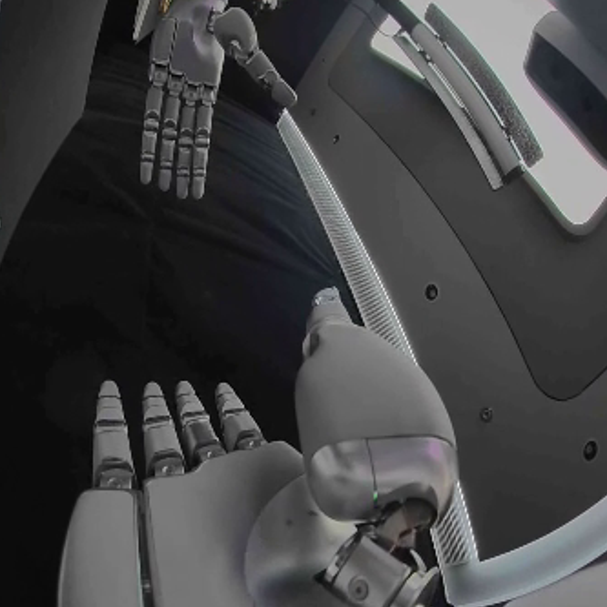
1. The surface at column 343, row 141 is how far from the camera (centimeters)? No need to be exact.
202 cm or so.
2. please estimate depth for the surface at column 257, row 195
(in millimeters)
Approximately 1570 mm.
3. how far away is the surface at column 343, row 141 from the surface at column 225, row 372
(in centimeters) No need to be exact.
My estimate is 193 cm.
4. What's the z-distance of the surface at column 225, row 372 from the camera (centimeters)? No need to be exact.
The surface at column 225, row 372 sits about 82 cm away.
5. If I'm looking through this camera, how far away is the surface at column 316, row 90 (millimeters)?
2305 mm, roughly.
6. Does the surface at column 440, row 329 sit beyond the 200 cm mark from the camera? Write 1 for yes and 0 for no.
0
